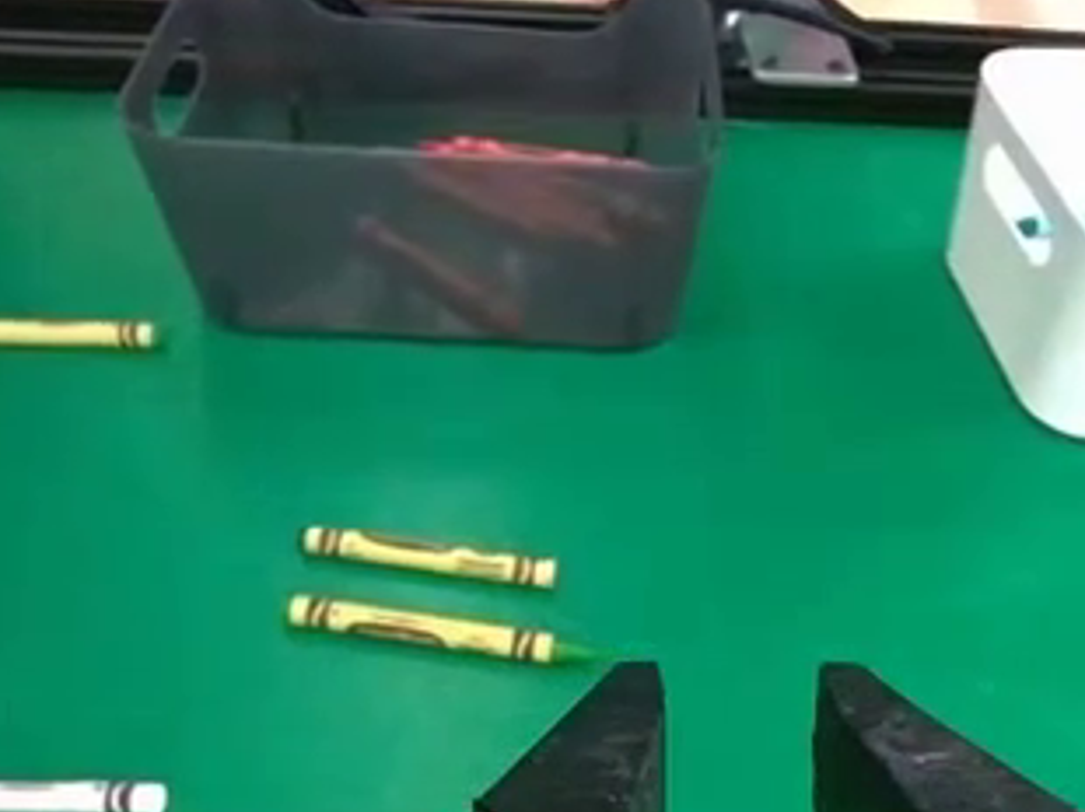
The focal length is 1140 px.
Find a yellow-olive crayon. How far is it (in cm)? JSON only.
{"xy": [351, 544], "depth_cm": 34.8}
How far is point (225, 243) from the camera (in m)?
0.379
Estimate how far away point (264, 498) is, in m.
0.362
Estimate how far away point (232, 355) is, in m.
0.405
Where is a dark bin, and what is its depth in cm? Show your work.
Pixel: (428, 176)
Opposite edges: (131, 133), (707, 172)
Span in pixels = sqrt((707 - 131)**2 + (172 - 133)**2) = 577 px
Real span ~ 17.9 cm
Distance from the camera = focal length * real span / span in pixels = 1140 * 17.9 / 577 = 35.4 cm
